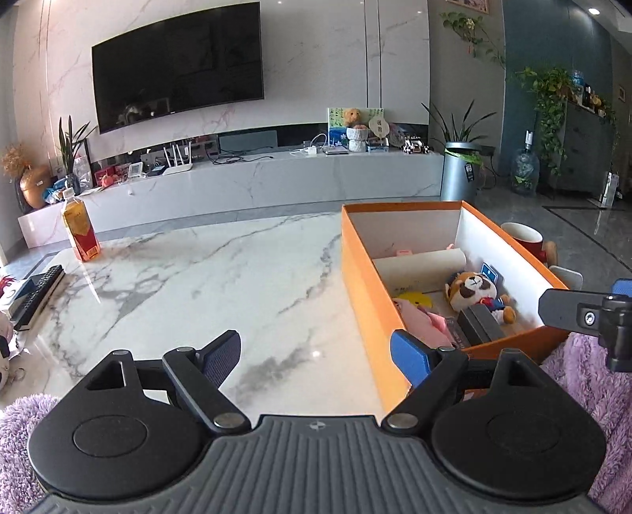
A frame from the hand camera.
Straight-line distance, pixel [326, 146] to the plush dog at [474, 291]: 5.8 ft.
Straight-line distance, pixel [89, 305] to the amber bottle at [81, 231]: 0.8 ft.
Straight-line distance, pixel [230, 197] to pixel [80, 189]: 4.3 ft.
